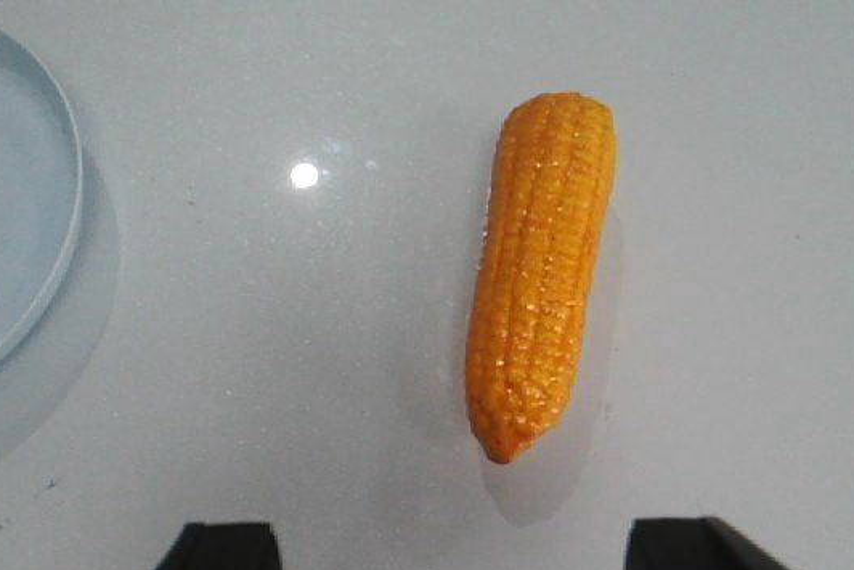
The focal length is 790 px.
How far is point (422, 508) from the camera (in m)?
0.282
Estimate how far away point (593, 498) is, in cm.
28.2
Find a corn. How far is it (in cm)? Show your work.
Pixel: (556, 148)
Edge pixels: (505, 461), (566, 94)
Apparent size = √((566 - 505)² + (461 - 94)²) = 372 px
Physical size ≈ 13.2 cm
Depth = focal length · physical size / apparent size = 790 · 13.2 / 372 = 28.0 cm
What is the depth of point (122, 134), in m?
0.329
